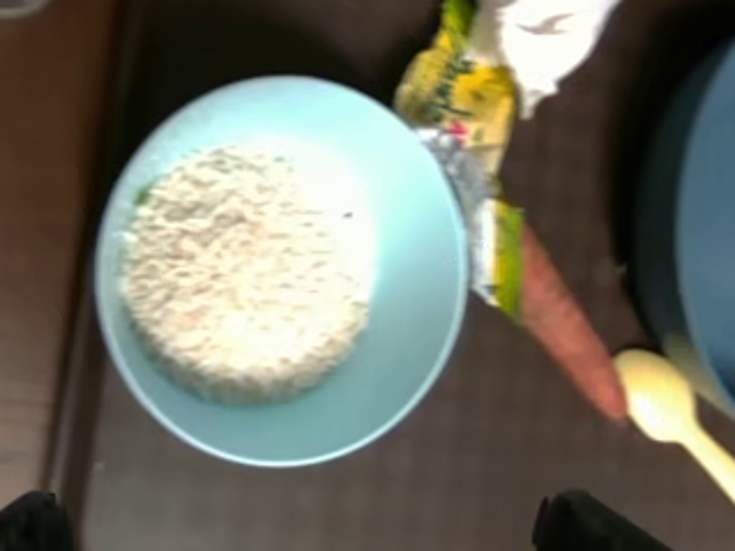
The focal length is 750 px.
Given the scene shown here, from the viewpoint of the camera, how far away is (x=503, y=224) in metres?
0.248

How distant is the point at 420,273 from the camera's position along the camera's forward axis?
26.1 cm

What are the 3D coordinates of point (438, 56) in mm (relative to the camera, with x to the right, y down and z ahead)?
(26, -83, 285)

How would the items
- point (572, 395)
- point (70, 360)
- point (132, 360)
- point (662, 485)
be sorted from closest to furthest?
point (132, 360) → point (70, 360) → point (572, 395) → point (662, 485)

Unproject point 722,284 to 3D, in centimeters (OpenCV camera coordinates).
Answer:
(16.7, 0.4, 37.0)

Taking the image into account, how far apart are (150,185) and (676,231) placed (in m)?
0.200

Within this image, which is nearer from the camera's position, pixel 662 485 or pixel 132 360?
pixel 132 360

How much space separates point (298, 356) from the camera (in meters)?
0.266

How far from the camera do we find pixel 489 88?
0.946 feet

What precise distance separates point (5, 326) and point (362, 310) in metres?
0.124

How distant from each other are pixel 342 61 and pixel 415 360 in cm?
11.5

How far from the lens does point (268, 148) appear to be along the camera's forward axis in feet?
0.844

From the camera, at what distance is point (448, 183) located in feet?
0.805

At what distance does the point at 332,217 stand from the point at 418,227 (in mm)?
32

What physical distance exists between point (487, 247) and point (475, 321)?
6.8 cm

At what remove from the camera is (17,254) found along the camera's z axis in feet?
0.778

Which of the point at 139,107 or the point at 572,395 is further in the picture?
the point at 572,395

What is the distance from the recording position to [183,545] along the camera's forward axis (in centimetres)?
26.5

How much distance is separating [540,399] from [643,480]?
0.072 meters

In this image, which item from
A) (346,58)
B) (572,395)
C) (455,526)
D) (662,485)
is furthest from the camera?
(662,485)

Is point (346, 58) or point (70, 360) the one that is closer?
point (70, 360)

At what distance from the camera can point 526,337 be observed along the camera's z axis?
323 mm

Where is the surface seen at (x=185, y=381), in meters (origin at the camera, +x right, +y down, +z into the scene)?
(-0.061, 0.035, 0.246)
